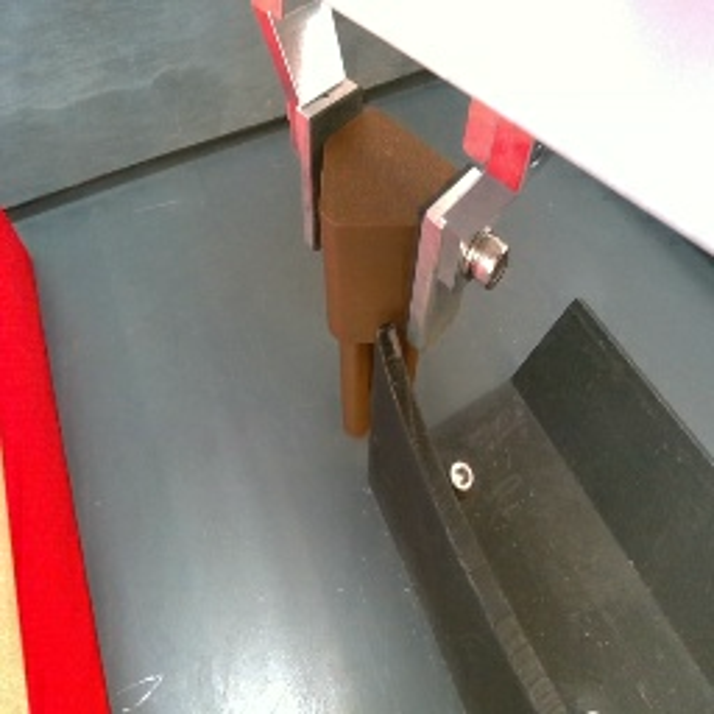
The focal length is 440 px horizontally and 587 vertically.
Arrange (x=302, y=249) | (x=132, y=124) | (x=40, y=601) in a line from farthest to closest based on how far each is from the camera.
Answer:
1. (x=132, y=124)
2. (x=302, y=249)
3. (x=40, y=601)

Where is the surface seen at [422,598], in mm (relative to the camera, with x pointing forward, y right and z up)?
(164, 28, -67)

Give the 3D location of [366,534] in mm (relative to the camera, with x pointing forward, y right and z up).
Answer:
(180, 7, -54)

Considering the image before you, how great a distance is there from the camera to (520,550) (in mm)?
169

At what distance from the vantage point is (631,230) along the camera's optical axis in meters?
0.266

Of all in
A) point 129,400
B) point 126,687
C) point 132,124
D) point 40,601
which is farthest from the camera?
point 132,124

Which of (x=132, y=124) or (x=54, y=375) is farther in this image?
(x=132, y=124)

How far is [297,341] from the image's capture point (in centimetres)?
22.6

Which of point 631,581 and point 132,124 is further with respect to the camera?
point 132,124

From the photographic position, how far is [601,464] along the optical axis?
0.177 metres

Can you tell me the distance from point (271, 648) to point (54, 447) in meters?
0.114

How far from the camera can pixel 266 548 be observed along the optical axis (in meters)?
0.178

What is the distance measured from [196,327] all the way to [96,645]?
117 mm

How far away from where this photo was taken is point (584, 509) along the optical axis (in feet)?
0.581

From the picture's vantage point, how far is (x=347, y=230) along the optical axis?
0.398ft

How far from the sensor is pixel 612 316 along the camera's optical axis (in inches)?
9.21

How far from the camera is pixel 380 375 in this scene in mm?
141

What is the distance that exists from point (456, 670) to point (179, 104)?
0.950 feet

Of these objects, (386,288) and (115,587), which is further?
(115,587)

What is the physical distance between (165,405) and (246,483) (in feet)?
0.172

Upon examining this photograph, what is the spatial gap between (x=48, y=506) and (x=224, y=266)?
12.8cm

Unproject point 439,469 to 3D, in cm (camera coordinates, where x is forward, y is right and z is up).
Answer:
(12.6, 2.6, -2.4)

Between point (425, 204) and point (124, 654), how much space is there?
0.159 m
